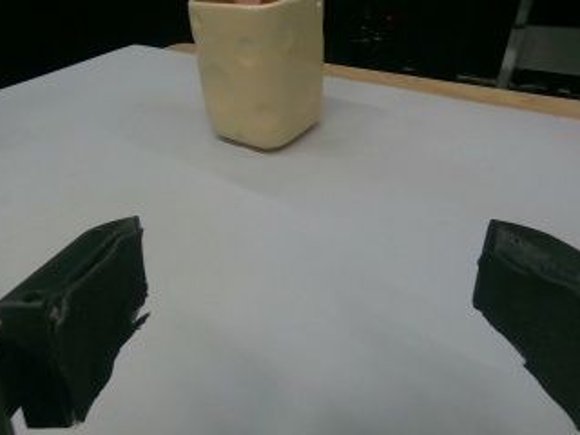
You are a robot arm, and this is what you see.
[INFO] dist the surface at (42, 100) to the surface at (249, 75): 12.8 inches
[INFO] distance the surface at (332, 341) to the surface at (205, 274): 3.2 inches
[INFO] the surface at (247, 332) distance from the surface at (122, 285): 4.7 inches
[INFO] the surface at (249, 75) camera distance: 11.1 inches
